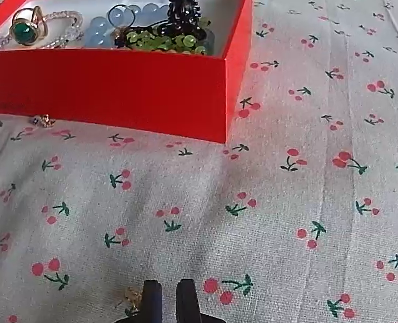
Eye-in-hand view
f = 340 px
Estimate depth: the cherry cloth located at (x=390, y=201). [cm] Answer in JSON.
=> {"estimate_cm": 14.7}
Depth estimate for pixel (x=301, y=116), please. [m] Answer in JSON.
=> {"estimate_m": 0.187}
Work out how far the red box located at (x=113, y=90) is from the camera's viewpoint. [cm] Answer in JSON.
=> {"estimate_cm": 17.0}
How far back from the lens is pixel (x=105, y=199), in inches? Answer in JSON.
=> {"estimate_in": 6.2}
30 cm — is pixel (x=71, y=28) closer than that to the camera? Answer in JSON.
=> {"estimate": true}
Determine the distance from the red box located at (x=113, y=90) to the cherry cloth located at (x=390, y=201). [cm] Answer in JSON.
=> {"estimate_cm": 14.9}
